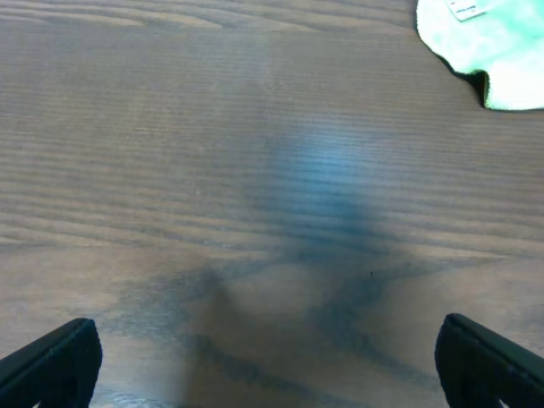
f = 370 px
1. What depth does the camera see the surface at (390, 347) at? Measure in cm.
That's 18.1 cm.
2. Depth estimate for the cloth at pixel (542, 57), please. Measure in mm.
Depth: 275 mm.
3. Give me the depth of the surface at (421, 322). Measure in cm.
About 18.7 cm.
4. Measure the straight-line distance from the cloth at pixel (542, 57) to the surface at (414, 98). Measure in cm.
My estimate is 11.0 cm.
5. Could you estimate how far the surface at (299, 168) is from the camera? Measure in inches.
8.9 in from the camera.
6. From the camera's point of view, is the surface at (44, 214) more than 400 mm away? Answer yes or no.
No.
